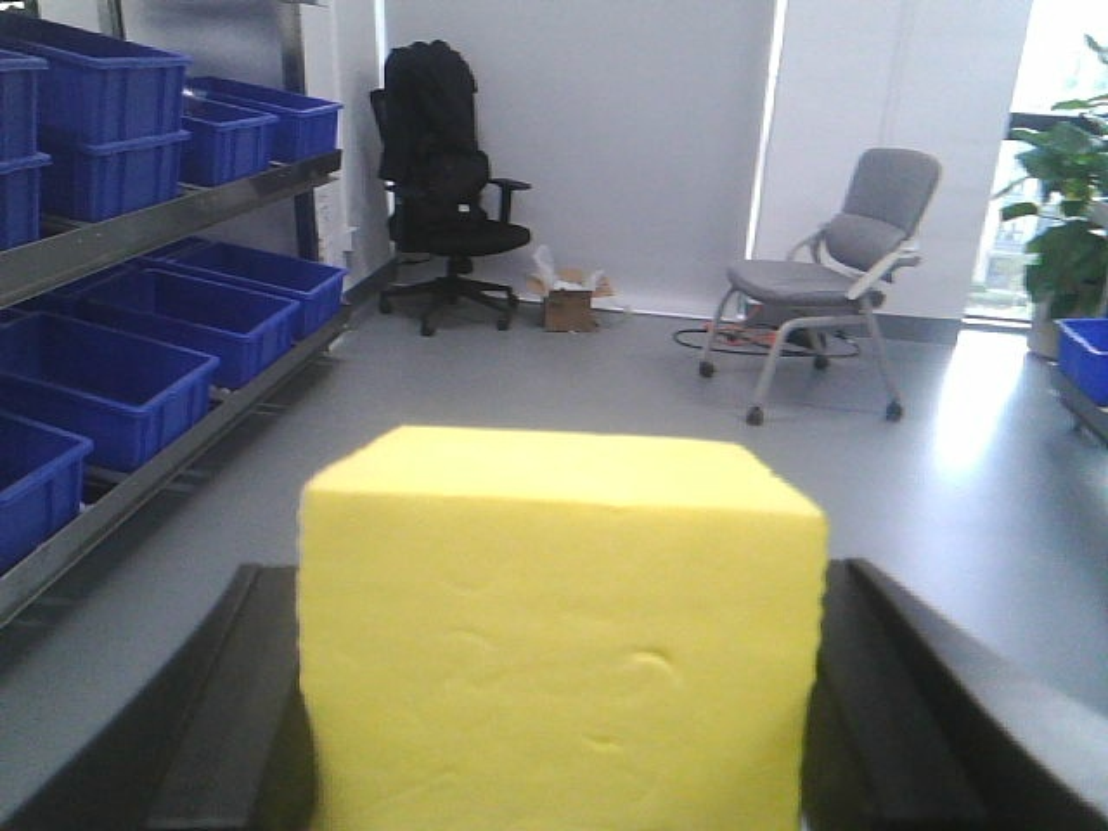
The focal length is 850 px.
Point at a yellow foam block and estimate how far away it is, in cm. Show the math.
Position in the image: (563, 643)
Edge pixels: (300, 628), (819, 628)
Span in the image = 819 − 300 = 519 px
Real span ≈ 5.2 cm
Distance from the camera = focal length × real span / span in the image = 850 × 5.2 / 519 = 8.5 cm
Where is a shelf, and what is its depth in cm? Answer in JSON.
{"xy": [193, 208], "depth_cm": 200.7}
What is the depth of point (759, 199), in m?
3.682
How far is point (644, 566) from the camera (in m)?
0.082
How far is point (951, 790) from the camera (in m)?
0.074
